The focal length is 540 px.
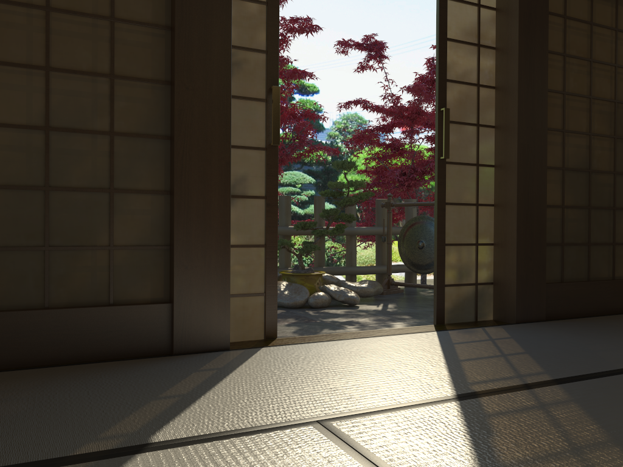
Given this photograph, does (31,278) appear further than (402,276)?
No

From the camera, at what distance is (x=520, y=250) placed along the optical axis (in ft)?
10.8

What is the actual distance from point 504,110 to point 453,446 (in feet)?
8.22

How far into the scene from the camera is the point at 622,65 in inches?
149

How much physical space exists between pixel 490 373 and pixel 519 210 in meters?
1.47

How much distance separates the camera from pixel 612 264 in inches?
149

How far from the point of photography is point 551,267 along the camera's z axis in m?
3.52

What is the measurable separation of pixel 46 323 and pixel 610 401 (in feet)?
6.97

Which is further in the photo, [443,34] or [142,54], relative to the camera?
[443,34]

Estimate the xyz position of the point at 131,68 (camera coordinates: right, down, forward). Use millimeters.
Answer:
(-798, -733, 2395)

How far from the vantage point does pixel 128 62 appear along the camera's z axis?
239cm

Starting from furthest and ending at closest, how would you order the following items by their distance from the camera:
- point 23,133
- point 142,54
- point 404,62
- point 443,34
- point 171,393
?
1. point 404,62
2. point 443,34
3. point 142,54
4. point 23,133
5. point 171,393

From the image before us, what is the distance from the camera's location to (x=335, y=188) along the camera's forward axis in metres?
4.98

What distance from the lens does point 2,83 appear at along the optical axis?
2.18 meters

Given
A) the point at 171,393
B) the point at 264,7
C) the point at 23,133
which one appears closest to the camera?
the point at 171,393

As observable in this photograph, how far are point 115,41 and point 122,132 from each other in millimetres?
402

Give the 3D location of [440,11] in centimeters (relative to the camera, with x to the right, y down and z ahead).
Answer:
(78, -133, 324)

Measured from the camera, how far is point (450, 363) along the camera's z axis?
2.26 m

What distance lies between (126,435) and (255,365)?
2.61 feet

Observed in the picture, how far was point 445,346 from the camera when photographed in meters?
2.59

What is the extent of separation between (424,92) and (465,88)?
344 cm

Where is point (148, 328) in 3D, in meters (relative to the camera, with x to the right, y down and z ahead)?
(-0.72, 0.42, 2.39)

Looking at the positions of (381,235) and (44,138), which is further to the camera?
(381,235)
